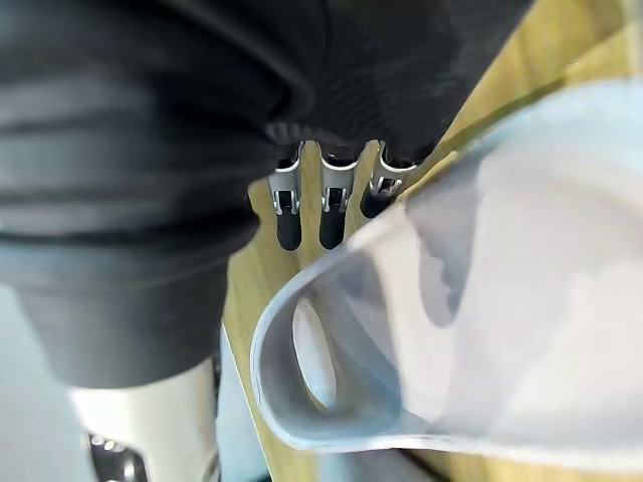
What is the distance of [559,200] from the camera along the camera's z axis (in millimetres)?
99

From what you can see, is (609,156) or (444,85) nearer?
(444,85)

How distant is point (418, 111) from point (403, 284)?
3.28 inches

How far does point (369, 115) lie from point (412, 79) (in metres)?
0.013

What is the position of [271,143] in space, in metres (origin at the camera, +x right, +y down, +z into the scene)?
(-0.008, -0.022, 0.061)

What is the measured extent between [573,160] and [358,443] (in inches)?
5.55

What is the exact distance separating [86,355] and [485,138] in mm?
133

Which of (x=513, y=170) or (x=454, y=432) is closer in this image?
(x=513, y=170)

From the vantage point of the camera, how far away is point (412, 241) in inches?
5.26

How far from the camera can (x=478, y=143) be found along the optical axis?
11.6 centimetres

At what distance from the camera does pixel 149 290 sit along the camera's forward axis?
0.047 m

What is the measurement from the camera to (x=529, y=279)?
4.23 inches

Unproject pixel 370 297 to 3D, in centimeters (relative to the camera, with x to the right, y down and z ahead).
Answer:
(2.9, 2.2, 15.3)

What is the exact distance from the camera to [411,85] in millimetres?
63

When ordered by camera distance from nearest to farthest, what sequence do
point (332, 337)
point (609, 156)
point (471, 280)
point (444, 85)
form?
point (444, 85) < point (609, 156) < point (471, 280) < point (332, 337)

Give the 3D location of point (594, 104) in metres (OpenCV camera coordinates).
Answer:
(0.083, -0.044, 0.088)

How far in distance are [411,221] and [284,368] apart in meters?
0.102

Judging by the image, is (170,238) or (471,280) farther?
(471,280)

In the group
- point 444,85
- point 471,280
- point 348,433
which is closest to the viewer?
point 444,85

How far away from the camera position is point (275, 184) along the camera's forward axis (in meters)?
0.129

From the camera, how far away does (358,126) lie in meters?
0.076

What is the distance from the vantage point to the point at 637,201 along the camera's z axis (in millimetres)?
85
